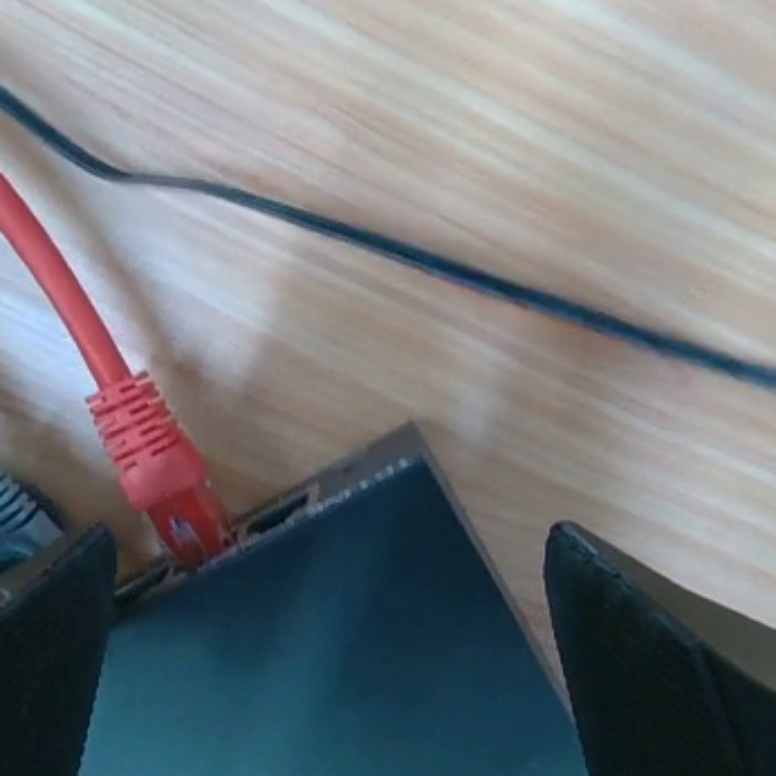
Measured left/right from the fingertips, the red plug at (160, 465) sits 29 millimeters to the left.
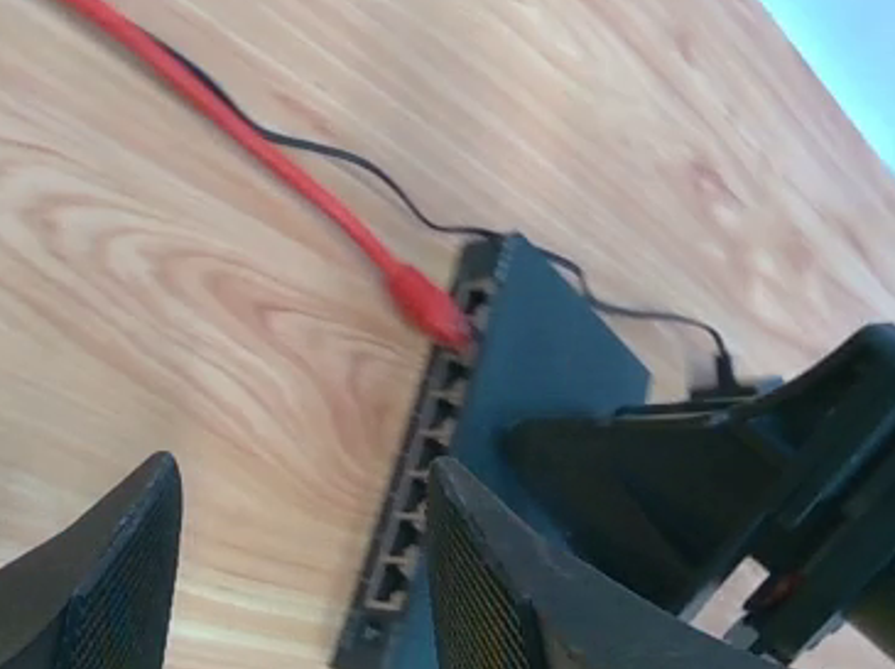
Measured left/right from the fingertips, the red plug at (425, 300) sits 38 millimeters to the right.
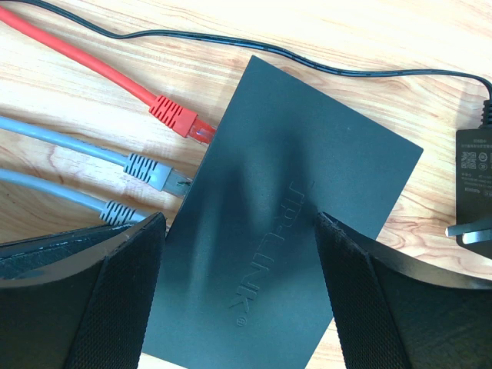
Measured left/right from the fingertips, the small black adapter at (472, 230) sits 134 millimeters to the right.
